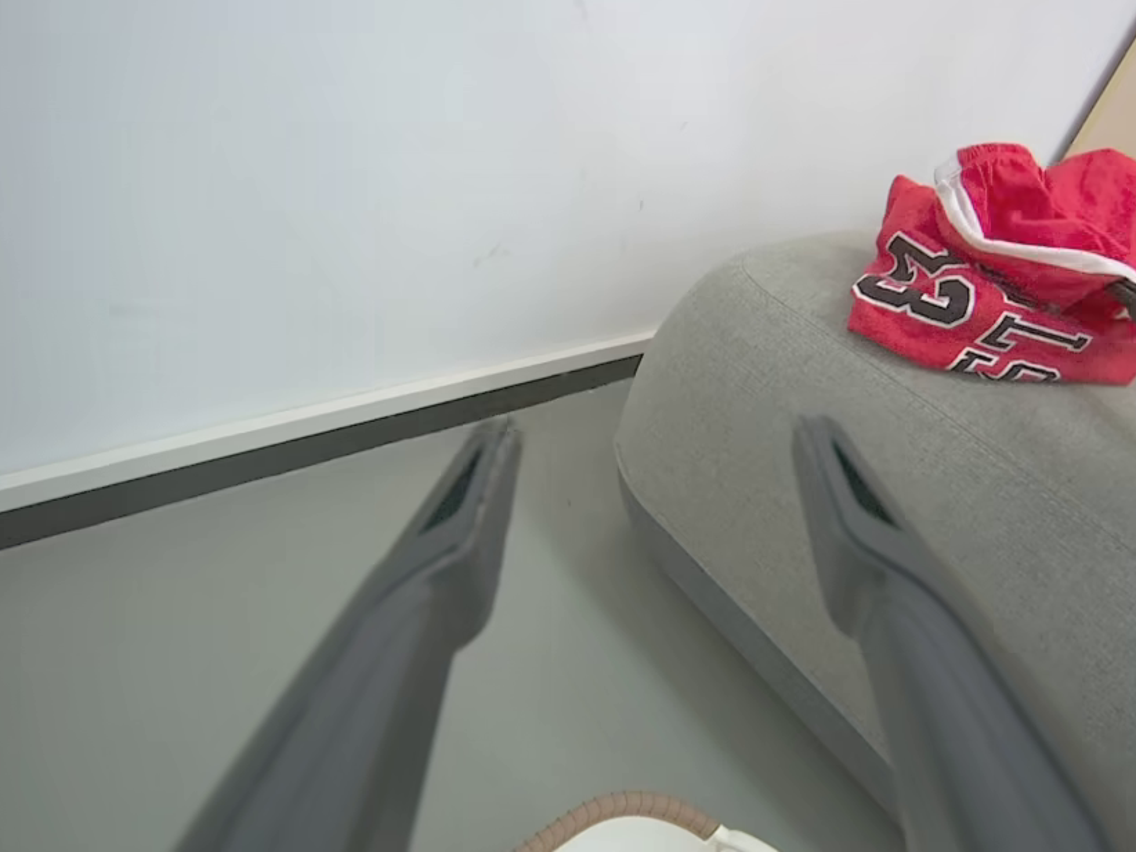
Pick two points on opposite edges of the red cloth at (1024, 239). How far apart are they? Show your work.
Physical span: about 14.6 cm
Opposite edges: (1016, 378), (1030, 153)
Apparent span = sqrt((1030 - 1016)^2 + (378 - 153)^2) = 225 px
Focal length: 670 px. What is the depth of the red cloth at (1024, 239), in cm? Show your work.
Depth = focal length * physical span / apparent span = 670 * 14.6 / 225 = 43.5 cm
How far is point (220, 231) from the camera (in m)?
0.484
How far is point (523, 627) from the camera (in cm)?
58.9
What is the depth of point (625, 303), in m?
0.845
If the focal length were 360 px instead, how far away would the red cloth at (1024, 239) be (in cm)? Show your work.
Depth = focal length * physical span / apparent span = 360 * 14.6 / 225 = 23.4 cm
